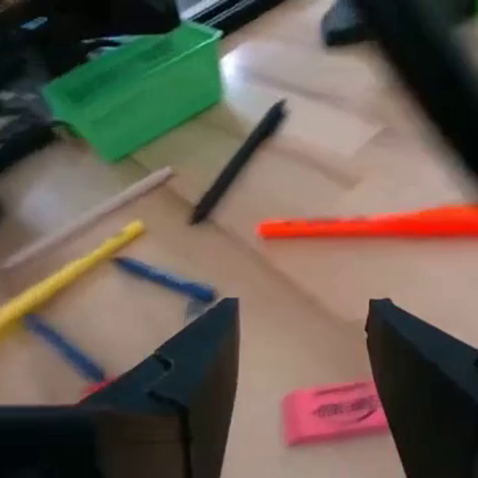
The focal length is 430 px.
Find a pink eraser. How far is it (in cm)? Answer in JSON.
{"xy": [331, 412], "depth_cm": 17.1}
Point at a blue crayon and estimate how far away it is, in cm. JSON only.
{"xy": [198, 291], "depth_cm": 23.9}
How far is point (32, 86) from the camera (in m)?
0.484
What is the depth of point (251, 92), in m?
0.405
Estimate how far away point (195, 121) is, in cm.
39.6
